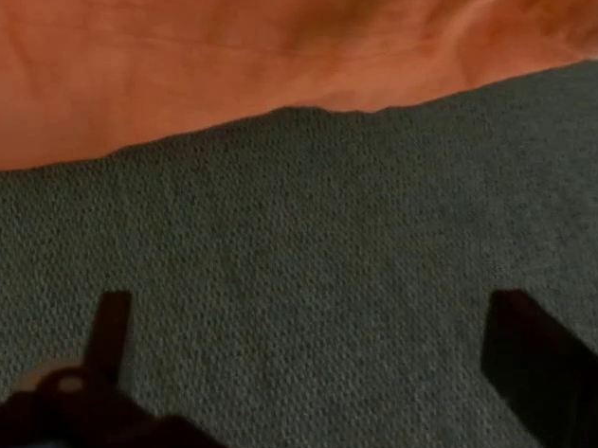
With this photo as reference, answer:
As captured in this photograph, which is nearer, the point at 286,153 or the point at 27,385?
the point at 27,385

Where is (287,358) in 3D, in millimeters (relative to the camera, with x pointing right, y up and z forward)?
(-5, -54, 279)

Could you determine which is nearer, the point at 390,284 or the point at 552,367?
the point at 552,367

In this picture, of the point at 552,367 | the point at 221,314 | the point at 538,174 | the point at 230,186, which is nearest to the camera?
the point at 552,367

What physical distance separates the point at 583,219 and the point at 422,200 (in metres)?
0.082

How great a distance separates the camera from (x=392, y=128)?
355 millimetres

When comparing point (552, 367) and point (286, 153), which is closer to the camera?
point (552, 367)

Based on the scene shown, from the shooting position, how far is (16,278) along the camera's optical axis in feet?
0.901

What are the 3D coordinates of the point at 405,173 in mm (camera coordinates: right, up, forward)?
(49, 24, 341)

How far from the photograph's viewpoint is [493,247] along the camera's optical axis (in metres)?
0.331

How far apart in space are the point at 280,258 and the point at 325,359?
0.047m

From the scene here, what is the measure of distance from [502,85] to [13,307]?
0.915ft

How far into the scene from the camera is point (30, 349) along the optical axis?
0.856 feet

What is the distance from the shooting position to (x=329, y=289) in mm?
299

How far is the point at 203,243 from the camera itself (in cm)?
29.7

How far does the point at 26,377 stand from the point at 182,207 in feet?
0.321

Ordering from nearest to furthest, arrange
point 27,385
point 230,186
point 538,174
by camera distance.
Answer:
point 27,385, point 230,186, point 538,174

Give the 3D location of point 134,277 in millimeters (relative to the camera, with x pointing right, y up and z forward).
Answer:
(-68, -22, 282)

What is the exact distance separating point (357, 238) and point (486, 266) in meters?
0.058

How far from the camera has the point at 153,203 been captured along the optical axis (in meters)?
0.301

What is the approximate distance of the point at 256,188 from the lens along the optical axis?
31.6 centimetres

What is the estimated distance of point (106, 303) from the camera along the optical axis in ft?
0.478

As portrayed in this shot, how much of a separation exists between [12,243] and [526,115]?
0.269 metres
